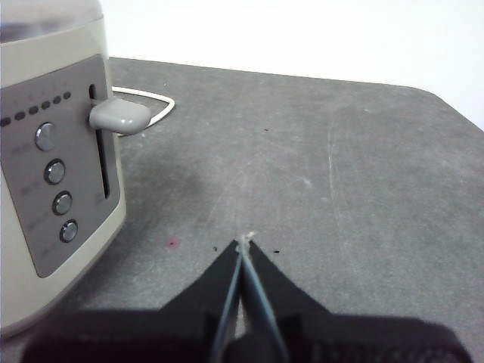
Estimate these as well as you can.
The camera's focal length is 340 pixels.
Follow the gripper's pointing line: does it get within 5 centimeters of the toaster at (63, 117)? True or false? false
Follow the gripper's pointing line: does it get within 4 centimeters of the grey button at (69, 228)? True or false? false
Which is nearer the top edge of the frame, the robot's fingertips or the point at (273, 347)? The robot's fingertips are closer to the top edge than the point at (273, 347).
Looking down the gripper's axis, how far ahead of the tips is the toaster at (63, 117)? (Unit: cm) Around 6.3 centimeters to go.
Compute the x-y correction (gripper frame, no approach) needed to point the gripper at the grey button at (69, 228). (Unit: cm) Move 10.5 centimeters left and 2.7 centimeters down.
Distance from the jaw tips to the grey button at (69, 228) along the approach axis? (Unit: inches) 2.5 inches or so.
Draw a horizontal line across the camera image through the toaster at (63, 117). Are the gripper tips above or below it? The gripper tips appear below the toaster at (63, 117) in the camera image.
